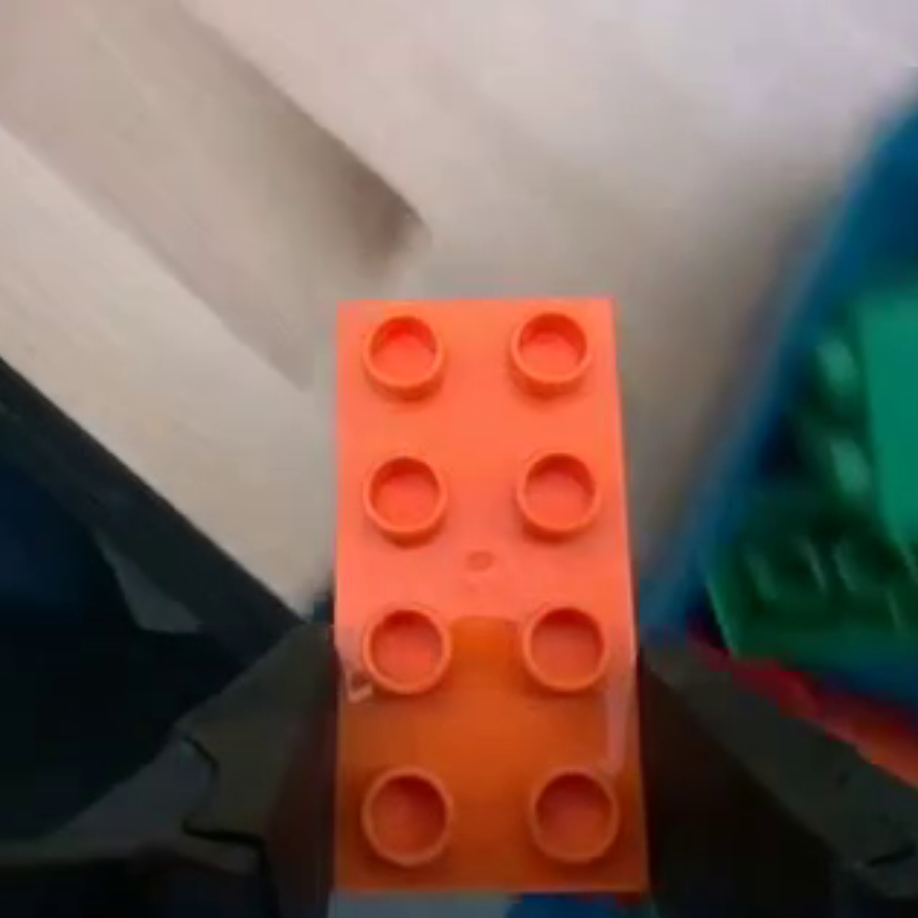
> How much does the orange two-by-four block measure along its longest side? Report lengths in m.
around 0.062 m
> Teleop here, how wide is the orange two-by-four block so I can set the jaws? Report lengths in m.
Roughly 0.031 m.
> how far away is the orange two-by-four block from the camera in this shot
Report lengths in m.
Close to 0.096 m.
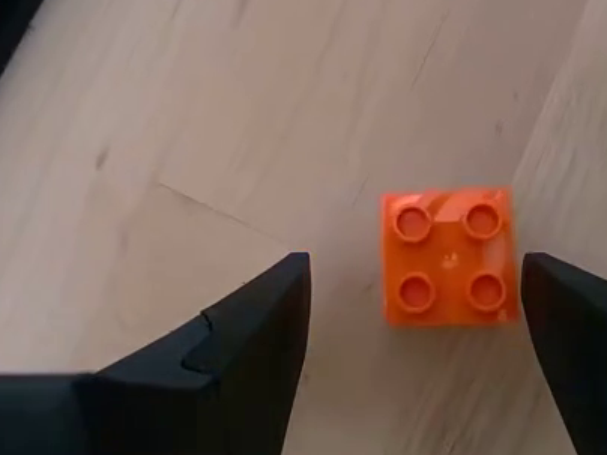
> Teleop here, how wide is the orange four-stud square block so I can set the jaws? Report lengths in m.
Roughly 0.030 m.
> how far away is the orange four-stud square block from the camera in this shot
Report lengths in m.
Close to 0.111 m.
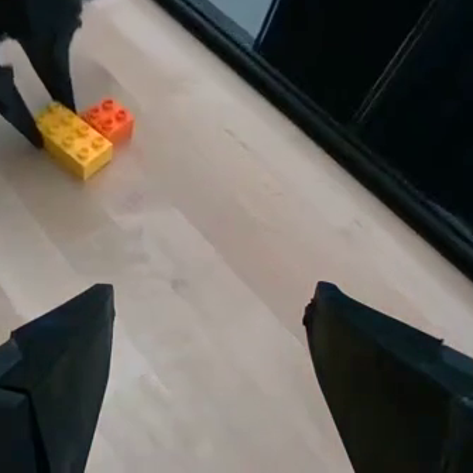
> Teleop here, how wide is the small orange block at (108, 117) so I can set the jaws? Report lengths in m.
Roughly 0.038 m.
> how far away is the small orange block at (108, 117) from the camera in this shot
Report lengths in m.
Close to 0.373 m.
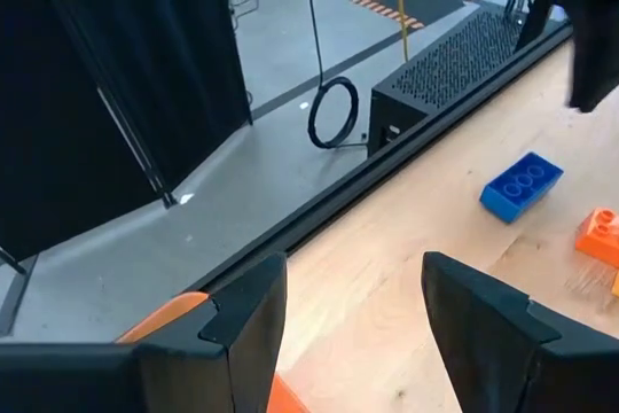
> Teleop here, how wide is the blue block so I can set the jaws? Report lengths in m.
Roughly 0.033 m.
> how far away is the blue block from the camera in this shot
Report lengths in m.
Close to 0.297 m.
